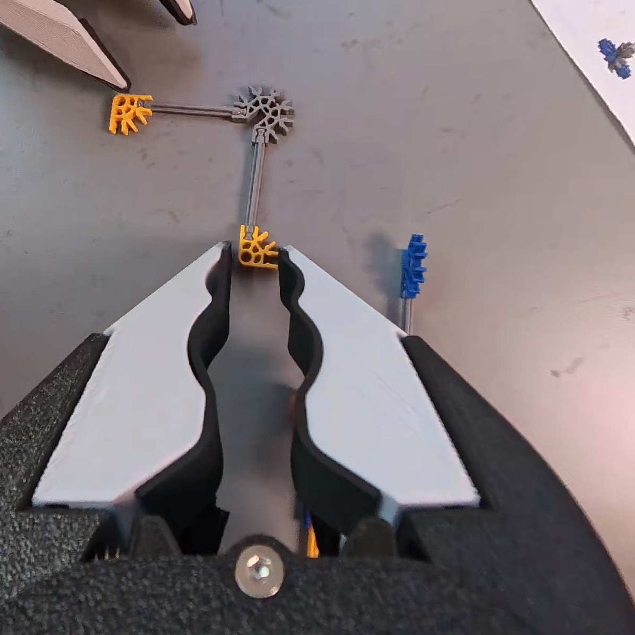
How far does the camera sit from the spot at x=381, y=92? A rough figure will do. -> 6 inches
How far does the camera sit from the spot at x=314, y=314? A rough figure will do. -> 4 inches
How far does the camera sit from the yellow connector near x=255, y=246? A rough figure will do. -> 6 inches
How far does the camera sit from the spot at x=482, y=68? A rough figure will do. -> 6 inches
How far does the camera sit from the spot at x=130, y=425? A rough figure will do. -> 3 inches
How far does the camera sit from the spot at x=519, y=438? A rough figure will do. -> 3 inches
